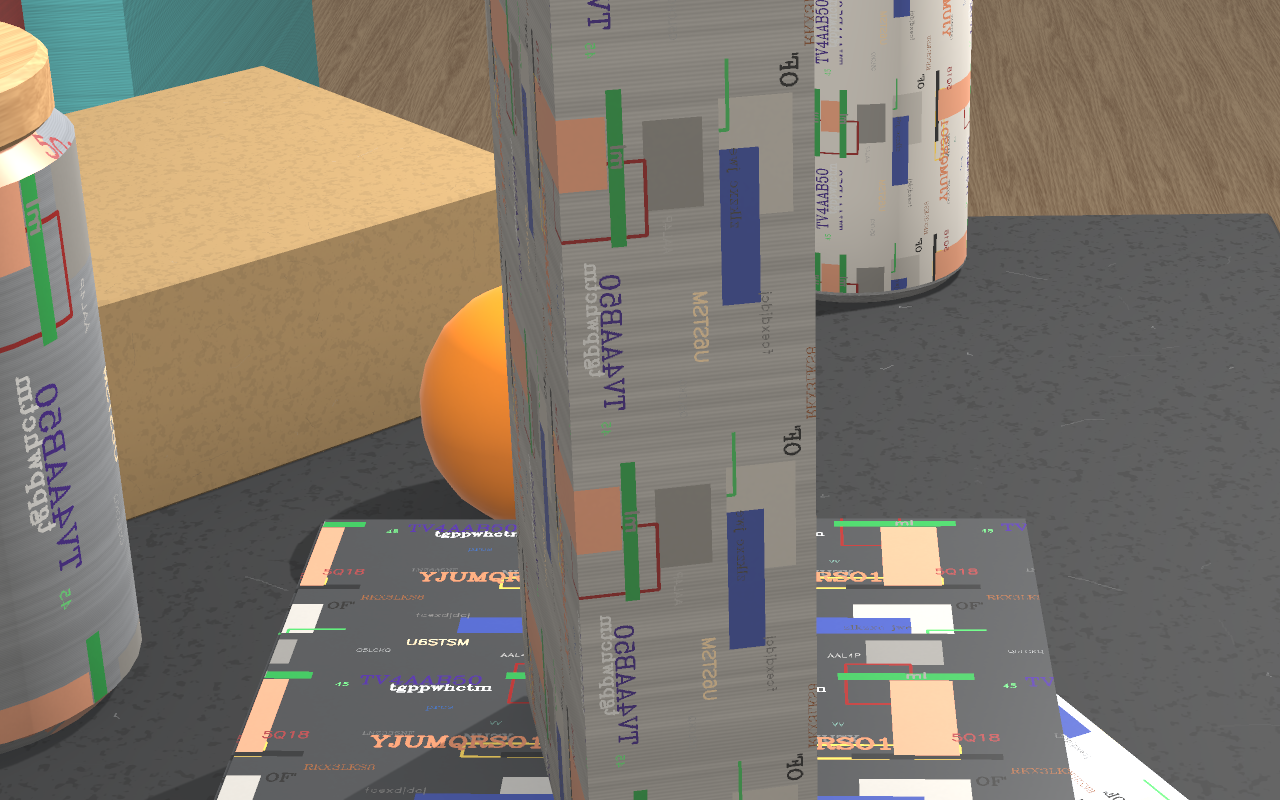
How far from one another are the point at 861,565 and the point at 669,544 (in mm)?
158

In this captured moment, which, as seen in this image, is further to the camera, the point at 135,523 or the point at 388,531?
the point at 135,523

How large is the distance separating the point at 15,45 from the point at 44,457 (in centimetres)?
9.0

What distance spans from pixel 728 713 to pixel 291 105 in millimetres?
451

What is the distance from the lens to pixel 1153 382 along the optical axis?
729mm

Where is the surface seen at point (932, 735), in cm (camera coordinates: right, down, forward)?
(5.4, 6.2, 46.0)

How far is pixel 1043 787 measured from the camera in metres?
0.44

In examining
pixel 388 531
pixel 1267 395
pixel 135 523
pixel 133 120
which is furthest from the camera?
pixel 133 120

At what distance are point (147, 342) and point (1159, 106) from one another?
247.9 cm

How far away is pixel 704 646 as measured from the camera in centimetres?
37.8

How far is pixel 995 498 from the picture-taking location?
663 millimetres

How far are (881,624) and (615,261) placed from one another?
0.559 ft

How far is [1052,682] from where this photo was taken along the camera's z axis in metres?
0.48

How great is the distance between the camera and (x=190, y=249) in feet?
2.22

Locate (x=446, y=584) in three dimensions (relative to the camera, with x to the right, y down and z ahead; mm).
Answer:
(-41, 39, 520)

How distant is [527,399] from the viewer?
0.42 meters

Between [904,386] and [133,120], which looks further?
[133,120]

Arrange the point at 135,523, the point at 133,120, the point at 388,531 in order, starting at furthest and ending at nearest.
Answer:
the point at 133,120, the point at 135,523, the point at 388,531

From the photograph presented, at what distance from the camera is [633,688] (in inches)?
14.92

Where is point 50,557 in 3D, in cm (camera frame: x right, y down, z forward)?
(-13.1, 3.5, 54.8)

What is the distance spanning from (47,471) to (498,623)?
0.367ft

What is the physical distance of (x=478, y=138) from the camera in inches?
116.71

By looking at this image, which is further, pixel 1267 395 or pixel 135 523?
pixel 1267 395
